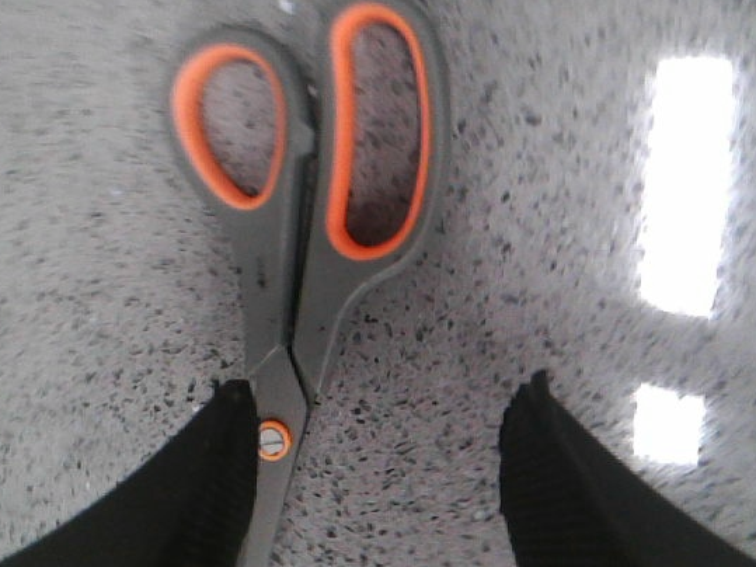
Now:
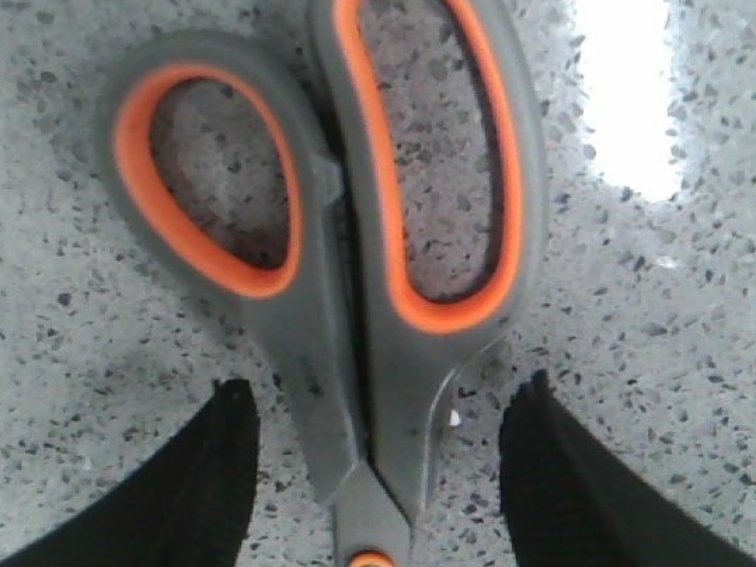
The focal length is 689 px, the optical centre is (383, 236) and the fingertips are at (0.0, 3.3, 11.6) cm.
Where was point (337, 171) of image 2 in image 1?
[311, 135]
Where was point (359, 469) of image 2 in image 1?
[280, 352]
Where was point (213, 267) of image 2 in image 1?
[216, 186]
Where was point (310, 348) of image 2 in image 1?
[265, 252]
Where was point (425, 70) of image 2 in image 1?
[389, 86]
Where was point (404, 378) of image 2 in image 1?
[323, 288]
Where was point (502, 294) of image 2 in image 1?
[400, 240]
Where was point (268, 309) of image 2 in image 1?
[244, 219]
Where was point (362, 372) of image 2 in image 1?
[298, 282]
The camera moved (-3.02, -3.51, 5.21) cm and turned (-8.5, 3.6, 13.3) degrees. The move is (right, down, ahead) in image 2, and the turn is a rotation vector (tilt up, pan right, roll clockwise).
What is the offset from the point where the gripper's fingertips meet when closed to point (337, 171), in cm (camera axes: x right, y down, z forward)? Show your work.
In image 1: (311, 135)
Lens distortion: small
With the camera's turn undone = (311, 135) rotated by (8.5, -3.6, -13.3) degrees = (230, 52)
Shift in y = 52 - 171 = -119 px
Pixels from centre = 52 - 236 = -184 px
Depth = (focal length * move down - pixels from centre * move ahead) / shift = (689 * (-3.51) - (-184) * 5.21) / (-119) = (-2418.39 - (-958.64)) / (-119) = -1459.75 / (-119) = 12.3 cm
Right of the camera = (x - centre x) * depth / focal length = (337 - 383) * 12.3 / 689 = -0.8 cm
Down from the camera = (y - centre y) * depth / focal length = (171 - 236) * 12.3 / 689 = -1.2 cm
From the fingertips = (right, down, depth) - fingertips = (-0.8, -1.2, 12.3) - (0.0, 3.3, 11.6) = (-0.8, -4.5, 0.7) cm
Is that point where the fingertips would close? no
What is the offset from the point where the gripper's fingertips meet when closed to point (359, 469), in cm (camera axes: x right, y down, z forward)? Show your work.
In image 1: (280, 352)
Lens distortion: small
With the camera's turn undone = (280, 352) rotated by (8.5, -3.6, -13.3) degrees = (255, 276)
Shift in y = 276 - 469 = -193 px
Pixels from centre = 276 - 236 = 40 px
Depth = (focal length * move down - pixels from centre * move ahead) / shift = (689 * (-3.51) - 40 * 5.21) / (-193) = (-2418.39 - 208.4) / (-193) = -2626.79 / (-193) = 13.6 cm
Right of the camera = (x - centre x) * depth / focal length = (359 - 383) * 13.6 / 689 = -0.5 cm
Down from the camera = (y - centre y) * depth / focal length = (469 - 236) * 13.6 / 689 = 4.6 cm
From the fingertips = (right, down, depth) - fingertips = (-0.5, 4.6, 13.6) - (0.0, 3.3, 11.6) = (-0.5, 1.3, 2.0) cm
Is that point where the fingertips would close? no
